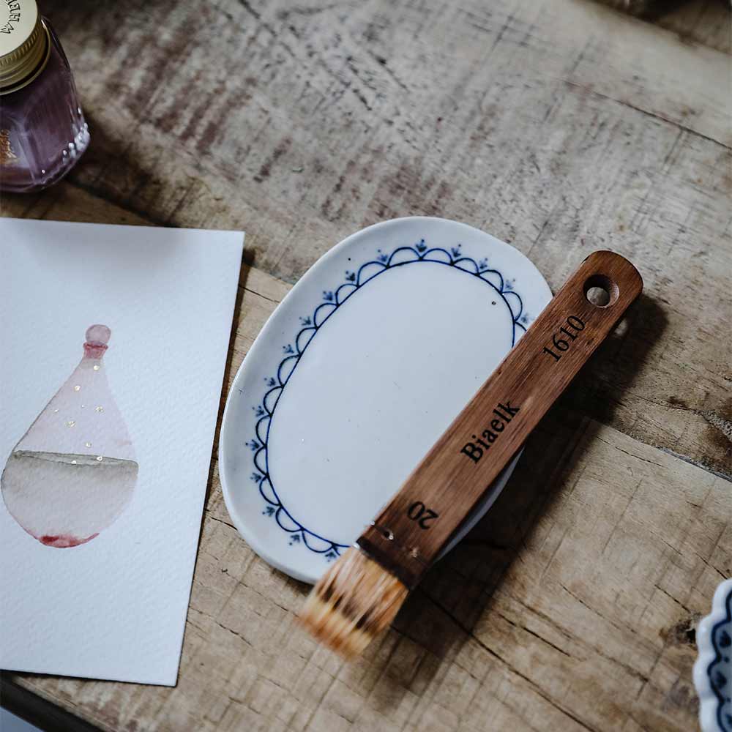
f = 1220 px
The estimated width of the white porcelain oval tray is 3.7in.
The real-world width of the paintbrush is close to 0.8in.
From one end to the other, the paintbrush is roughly 6.0in.
